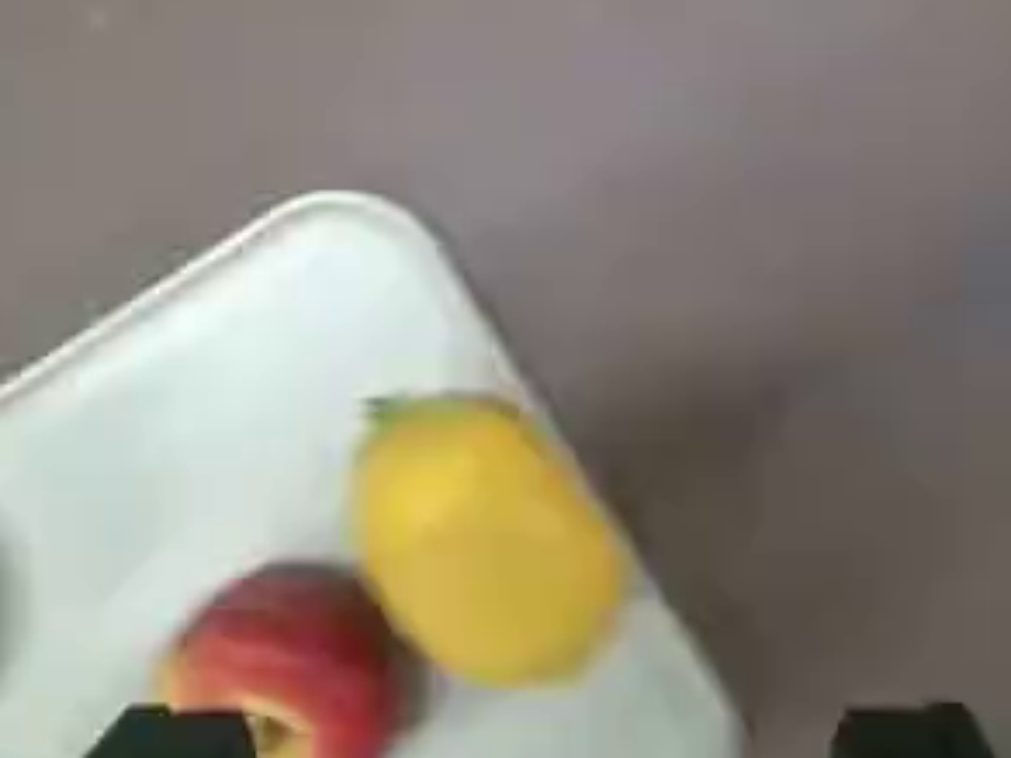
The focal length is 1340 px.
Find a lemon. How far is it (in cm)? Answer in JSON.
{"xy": [489, 541], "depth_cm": 34.6}
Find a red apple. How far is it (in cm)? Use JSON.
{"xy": [285, 687], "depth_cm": 34.8}
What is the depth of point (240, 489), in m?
0.398
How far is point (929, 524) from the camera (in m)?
0.407
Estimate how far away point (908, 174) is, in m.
0.399
